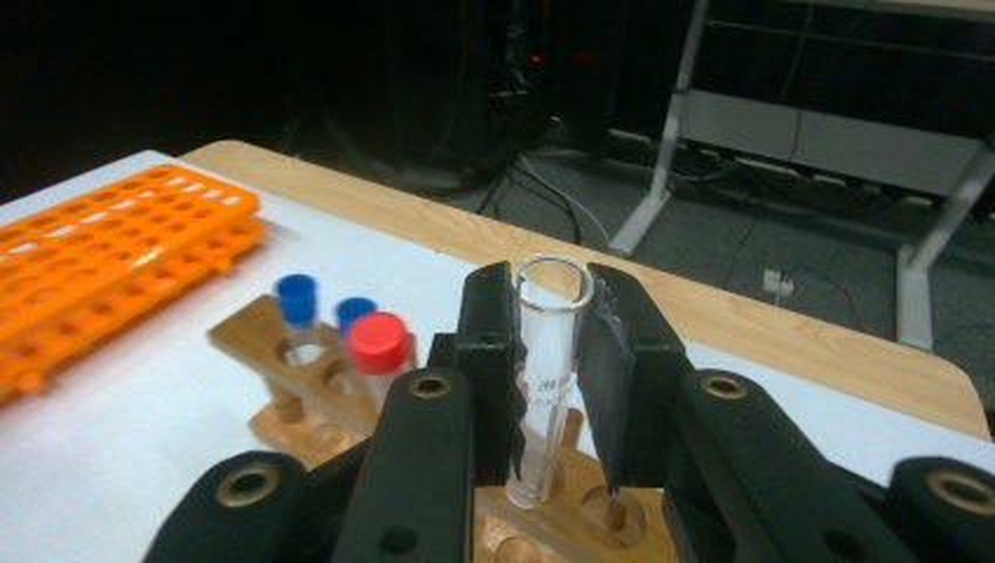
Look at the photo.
Q: Edge to edge, how wide is the red cap in cm? Answer in JSON.
A: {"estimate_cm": 1.9}
Q: Depth comparison between the red cap and the orange rack: which is farther? Answer in JSON.
A: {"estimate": "orange rack"}
Q: What's the 3D distance the orange rack at (111,252) to the red cap at (378,334) in cm? Answer in JSON.
A: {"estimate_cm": 28.7}
